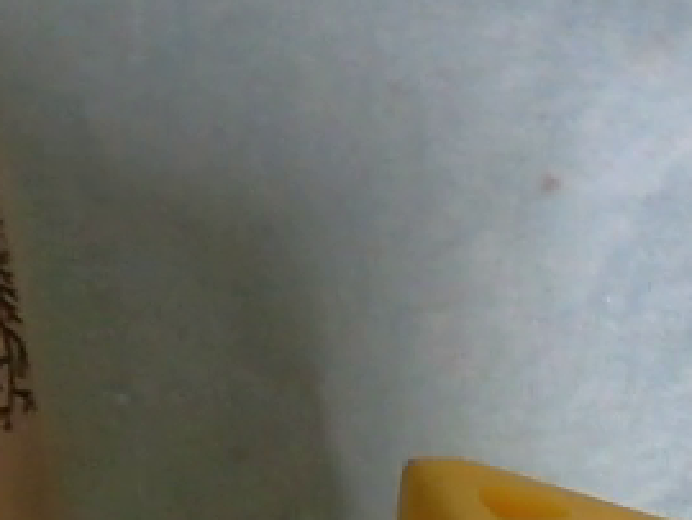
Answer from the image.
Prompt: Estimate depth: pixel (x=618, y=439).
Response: 126 mm

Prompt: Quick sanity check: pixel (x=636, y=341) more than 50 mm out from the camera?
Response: yep

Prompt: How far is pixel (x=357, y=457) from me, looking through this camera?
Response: 114 mm

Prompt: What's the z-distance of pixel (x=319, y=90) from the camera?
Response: 107 mm

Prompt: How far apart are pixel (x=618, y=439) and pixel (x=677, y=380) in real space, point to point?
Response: 10 mm

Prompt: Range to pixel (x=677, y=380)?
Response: 127 mm

